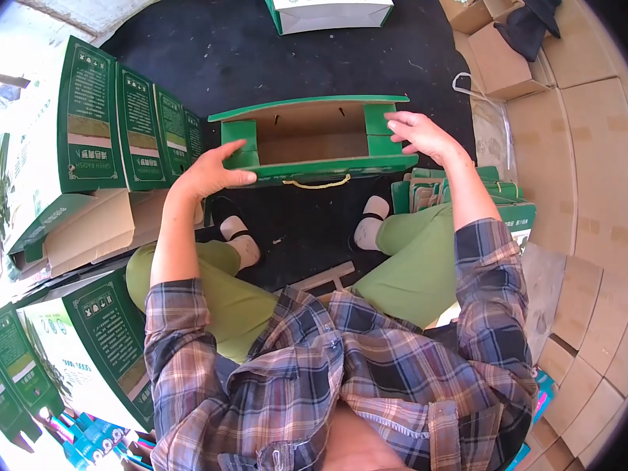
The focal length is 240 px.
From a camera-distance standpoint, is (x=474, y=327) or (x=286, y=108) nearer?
(x=474, y=327)

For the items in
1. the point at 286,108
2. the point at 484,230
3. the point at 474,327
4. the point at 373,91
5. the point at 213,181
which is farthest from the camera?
the point at 373,91

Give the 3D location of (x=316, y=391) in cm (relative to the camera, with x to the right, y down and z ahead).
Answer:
(0.5, 15.8, 20.7)

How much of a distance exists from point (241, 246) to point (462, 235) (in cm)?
49.6

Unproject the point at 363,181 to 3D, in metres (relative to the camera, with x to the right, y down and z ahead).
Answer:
(0.145, -0.155, 0.681)

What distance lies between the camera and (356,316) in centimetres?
38.4

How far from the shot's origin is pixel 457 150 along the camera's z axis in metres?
0.29

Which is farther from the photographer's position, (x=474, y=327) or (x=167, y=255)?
(x=167, y=255)

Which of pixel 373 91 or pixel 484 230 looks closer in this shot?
pixel 484 230

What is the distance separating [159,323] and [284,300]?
25.9cm

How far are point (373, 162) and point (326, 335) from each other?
266 mm

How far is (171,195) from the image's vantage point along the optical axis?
287 millimetres

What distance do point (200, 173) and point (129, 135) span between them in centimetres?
17.0

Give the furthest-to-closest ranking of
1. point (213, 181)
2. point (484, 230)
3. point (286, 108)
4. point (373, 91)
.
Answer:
1. point (373, 91)
2. point (286, 108)
3. point (213, 181)
4. point (484, 230)

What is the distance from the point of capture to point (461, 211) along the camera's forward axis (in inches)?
11.83

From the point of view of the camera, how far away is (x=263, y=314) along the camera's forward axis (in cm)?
42.6

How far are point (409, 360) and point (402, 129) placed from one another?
333 millimetres

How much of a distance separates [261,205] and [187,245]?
0.43m

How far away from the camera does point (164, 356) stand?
0.21m

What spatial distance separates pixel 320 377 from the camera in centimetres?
23.2

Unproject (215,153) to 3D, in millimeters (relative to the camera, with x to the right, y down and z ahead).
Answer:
(-148, -124, 328)

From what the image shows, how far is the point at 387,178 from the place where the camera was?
0.66 meters

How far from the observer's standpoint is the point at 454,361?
0.20 m
